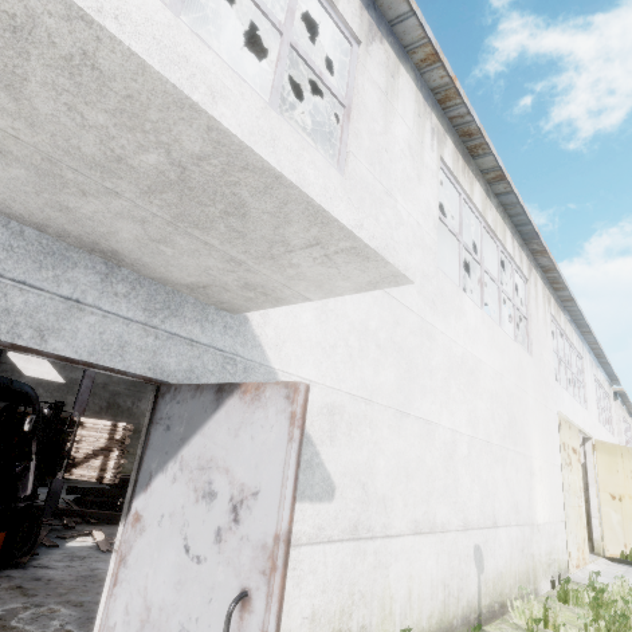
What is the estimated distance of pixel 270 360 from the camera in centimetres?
352

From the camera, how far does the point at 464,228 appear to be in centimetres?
1123

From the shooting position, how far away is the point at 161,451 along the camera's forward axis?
2489mm

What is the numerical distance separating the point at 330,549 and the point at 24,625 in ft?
10.3

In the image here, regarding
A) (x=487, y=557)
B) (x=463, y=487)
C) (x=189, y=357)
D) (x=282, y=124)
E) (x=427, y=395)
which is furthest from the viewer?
(x=487, y=557)

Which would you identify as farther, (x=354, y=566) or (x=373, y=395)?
(x=373, y=395)

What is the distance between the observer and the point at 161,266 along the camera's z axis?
2.53 m

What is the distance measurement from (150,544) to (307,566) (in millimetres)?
1768

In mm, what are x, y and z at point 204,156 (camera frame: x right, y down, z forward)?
(-399, -572, 1521)

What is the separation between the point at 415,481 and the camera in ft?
17.1

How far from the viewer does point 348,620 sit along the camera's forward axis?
12.9 ft

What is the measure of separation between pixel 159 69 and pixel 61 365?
61.8 ft

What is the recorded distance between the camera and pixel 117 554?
250cm

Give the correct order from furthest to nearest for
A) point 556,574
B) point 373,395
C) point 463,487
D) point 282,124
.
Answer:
point 556,574 → point 463,487 → point 373,395 → point 282,124

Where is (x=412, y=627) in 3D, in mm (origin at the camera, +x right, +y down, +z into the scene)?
(1054, 3402, 4774)

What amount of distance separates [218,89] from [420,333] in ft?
15.9

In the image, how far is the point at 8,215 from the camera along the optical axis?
6.99 ft

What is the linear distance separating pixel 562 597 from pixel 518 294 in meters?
9.16

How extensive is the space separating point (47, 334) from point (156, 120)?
145cm

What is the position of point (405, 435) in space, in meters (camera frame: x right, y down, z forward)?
(1.07, 1.42, 5.15)

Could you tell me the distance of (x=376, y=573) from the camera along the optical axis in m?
4.35

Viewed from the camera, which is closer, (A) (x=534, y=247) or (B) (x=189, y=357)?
(B) (x=189, y=357)

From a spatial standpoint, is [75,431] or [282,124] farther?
[75,431]
